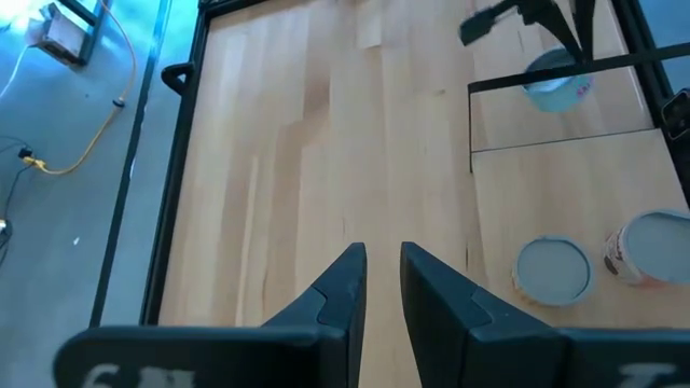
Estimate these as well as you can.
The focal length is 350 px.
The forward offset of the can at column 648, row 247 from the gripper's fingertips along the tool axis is 0.17 m.
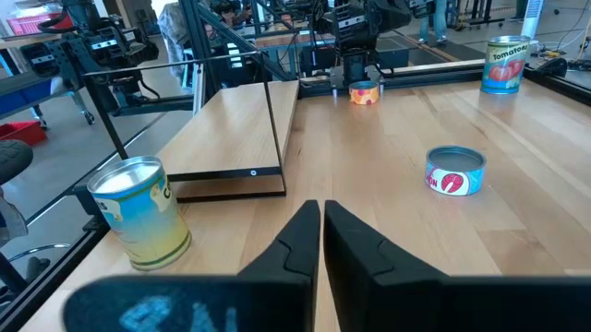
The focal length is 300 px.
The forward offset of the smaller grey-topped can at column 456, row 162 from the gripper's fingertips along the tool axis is 0.24 m.
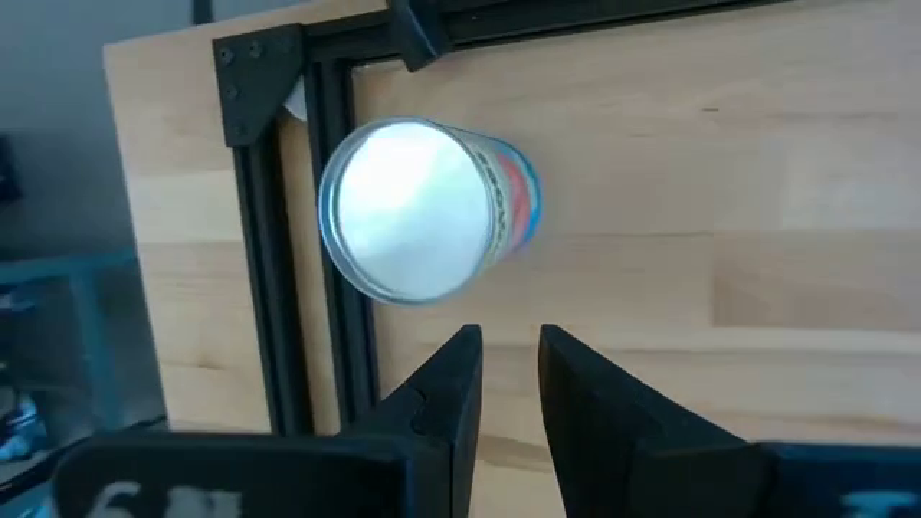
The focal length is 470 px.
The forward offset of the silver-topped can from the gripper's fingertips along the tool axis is 0.07 m.
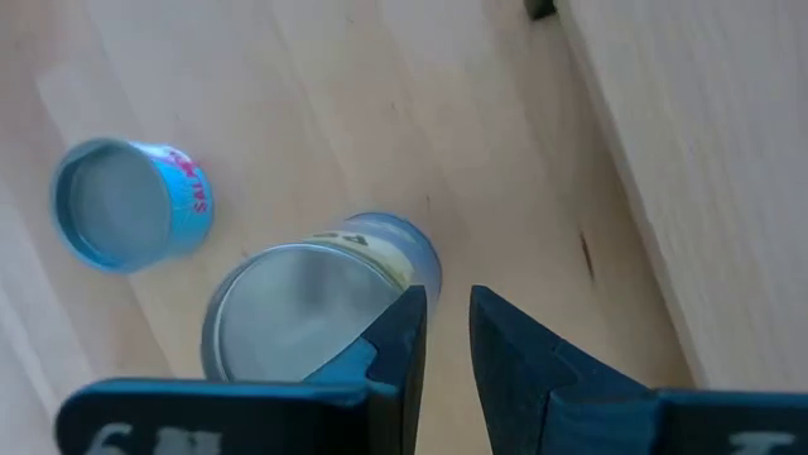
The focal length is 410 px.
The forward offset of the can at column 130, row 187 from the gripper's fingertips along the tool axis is 0.10 m.
